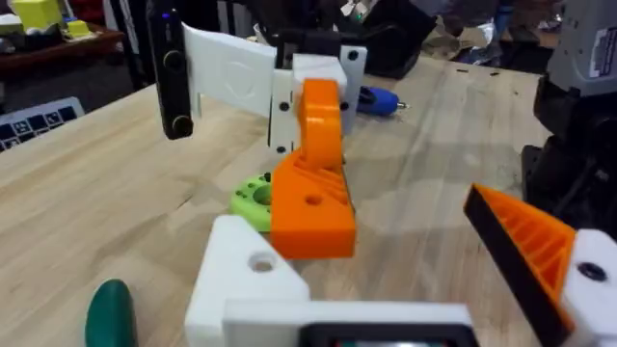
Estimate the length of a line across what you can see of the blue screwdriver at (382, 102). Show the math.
Real size: about 4.7 cm
Edge pixels: (381, 116), (385, 89)
Size in the image = sqrt((385 - 381)^2 + (116 - 89)^2) = 27 px
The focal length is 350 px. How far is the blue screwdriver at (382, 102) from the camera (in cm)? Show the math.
Depth = focal length * real size / size in the image = 350 * 4.7 / 27 = 60.9 cm
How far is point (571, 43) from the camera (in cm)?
34.9
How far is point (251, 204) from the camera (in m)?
0.403
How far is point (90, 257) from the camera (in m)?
0.364
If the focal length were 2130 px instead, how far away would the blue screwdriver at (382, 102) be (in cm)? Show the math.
Depth = focal length * real size / size in the image = 2130 * 4.7 / 27 = 370.8 cm
